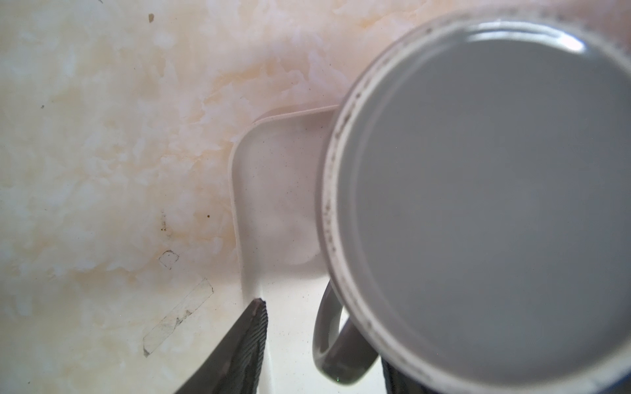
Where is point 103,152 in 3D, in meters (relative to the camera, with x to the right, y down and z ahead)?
(-0.165, -0.025, 0.168)

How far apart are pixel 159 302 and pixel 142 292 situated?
0.050 ft

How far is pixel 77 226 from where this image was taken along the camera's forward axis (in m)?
0.168

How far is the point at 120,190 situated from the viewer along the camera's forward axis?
6.58 inches

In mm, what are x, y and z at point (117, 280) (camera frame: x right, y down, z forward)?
(-152, 65, 165)

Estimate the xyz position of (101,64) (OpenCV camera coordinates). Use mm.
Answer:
(-169, -89, 170)

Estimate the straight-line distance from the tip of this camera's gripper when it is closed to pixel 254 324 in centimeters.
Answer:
2.6

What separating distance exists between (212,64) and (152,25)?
5.7 centimetres

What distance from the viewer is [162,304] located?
164 millimetres

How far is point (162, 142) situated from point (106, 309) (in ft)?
0.411

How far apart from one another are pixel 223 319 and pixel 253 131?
0.428 feet

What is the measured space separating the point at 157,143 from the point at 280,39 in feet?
0.389

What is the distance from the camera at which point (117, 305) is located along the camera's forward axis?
16.5 cm

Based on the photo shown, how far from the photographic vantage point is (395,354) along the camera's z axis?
45 mm

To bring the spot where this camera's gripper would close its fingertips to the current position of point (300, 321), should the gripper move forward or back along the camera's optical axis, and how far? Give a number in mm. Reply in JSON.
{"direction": "forward", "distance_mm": 63}

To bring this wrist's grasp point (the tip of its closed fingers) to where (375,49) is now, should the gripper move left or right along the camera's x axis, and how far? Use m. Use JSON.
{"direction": "right", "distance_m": 0.043}

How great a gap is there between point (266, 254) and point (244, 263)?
0.017 metres

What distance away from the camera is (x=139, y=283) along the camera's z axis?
165 millimetres

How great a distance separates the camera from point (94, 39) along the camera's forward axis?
17.1cm

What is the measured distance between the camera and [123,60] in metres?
0.170

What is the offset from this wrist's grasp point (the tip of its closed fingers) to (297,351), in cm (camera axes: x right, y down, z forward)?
(-1.4, 5.8, 6.3)

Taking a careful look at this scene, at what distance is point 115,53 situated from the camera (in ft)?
0.559
